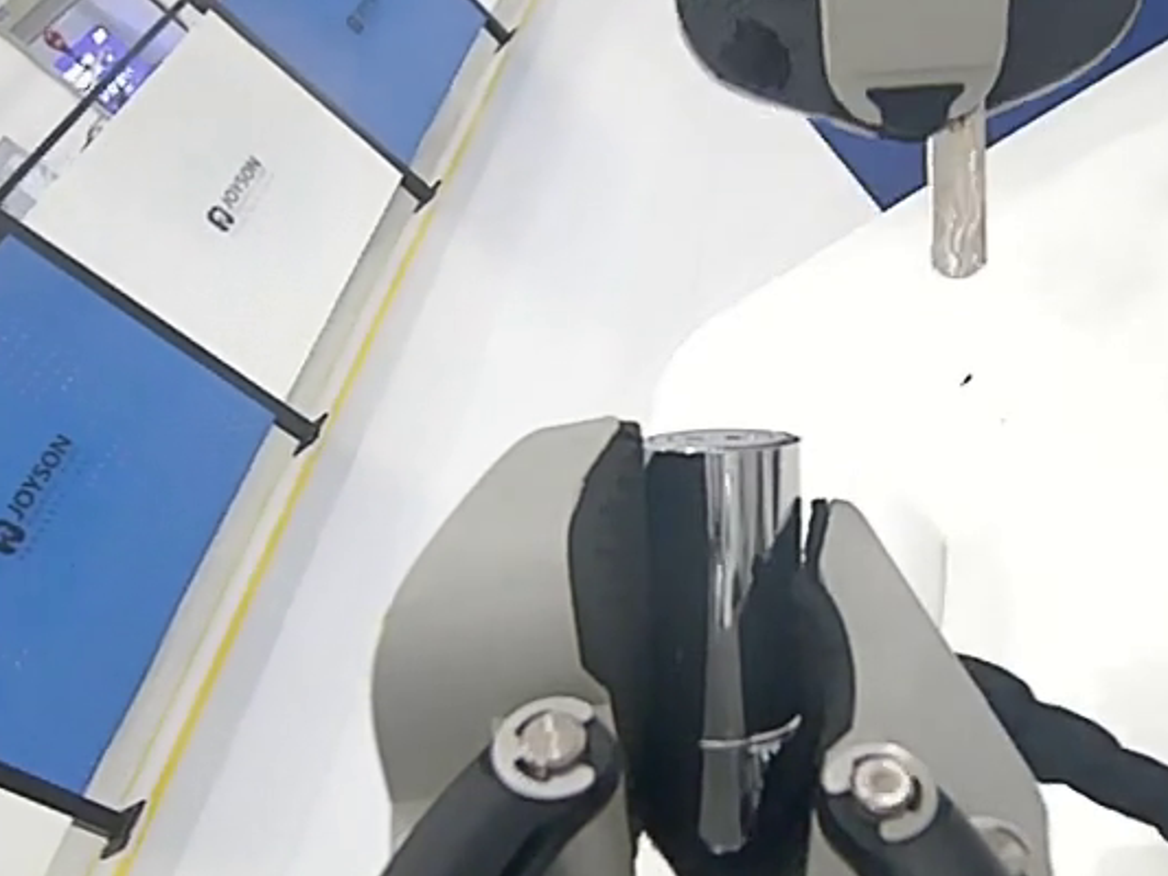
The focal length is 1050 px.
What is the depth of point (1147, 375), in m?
0.445
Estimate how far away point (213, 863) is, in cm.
223.7
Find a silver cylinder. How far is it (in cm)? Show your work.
Position in the image: (724, 491)
Opposite edges: (717, 857), (726, 432)
Span in pixels = √((726 - 717)² + (857 - 432)²) = 425 px
Physical span ≈ 4.5 cm
Depth = focal length · physical span / span in pixels = 1050 · 4.5 / 425 = 11.1 cm
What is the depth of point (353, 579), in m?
2.607
